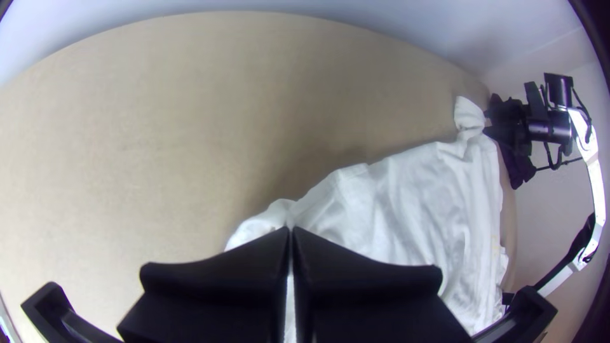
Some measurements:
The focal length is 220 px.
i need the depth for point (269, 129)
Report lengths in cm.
17.1cm
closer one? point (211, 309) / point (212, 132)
Point (211, 309)
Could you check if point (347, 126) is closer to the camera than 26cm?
Yes
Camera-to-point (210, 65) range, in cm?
16.3cm
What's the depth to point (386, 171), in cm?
20.1cm
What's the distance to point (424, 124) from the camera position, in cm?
24.8cm
